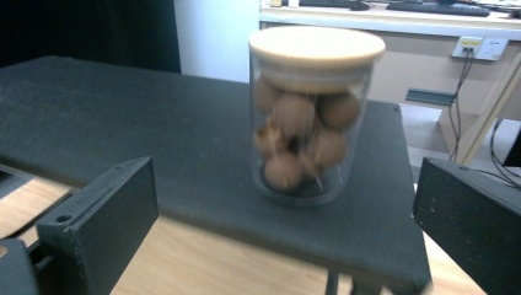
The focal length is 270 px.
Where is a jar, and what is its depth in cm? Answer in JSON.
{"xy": [311, 60], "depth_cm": 12.0}
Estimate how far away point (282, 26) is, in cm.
147.8
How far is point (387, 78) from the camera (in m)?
1.417
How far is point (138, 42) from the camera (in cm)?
144.1
